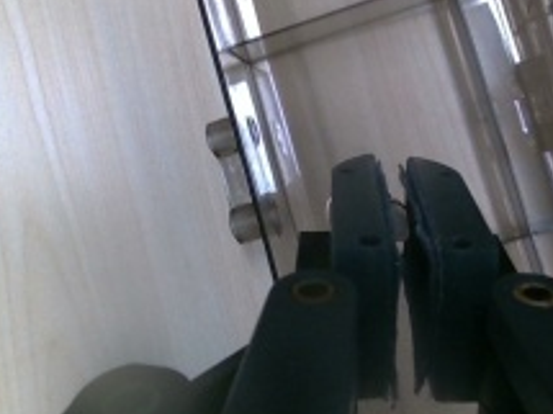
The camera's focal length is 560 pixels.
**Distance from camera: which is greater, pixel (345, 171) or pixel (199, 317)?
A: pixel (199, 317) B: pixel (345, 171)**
A: pixel (199, 317)

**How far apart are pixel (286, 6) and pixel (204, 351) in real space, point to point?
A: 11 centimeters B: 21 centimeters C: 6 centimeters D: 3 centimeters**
A: 11 centimeters

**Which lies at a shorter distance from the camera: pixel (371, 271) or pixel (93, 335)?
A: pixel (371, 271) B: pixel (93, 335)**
A: pixel (371, 271)

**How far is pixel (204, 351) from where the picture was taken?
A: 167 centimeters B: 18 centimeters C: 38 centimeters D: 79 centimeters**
B: 18 centimeters

